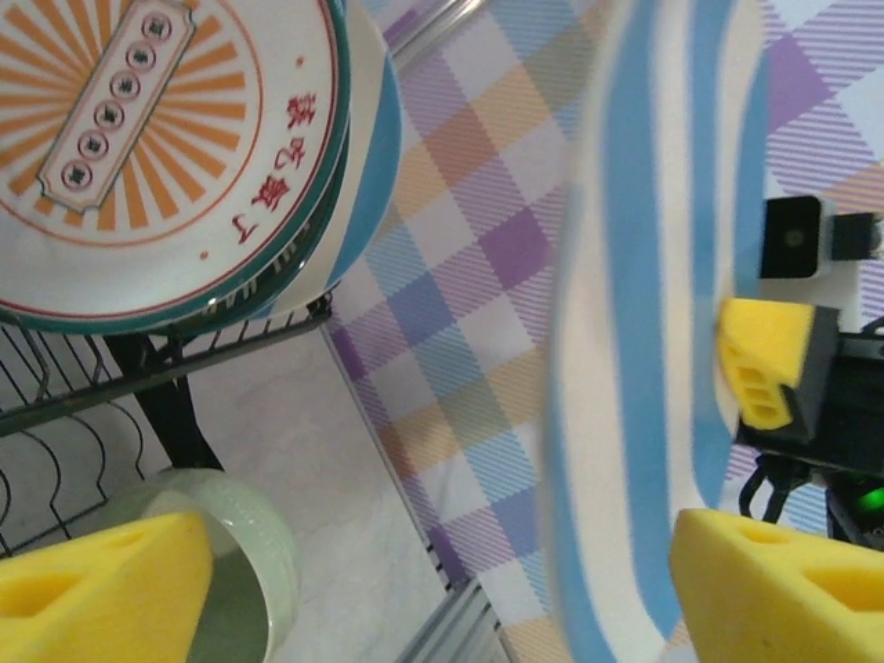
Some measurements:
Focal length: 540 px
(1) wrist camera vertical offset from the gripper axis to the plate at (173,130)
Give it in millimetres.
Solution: up 50 millimetres
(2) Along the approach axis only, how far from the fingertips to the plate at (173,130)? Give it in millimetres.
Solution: ~171 millimetres
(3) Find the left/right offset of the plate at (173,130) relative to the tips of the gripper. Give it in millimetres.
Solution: left 109 millimetres
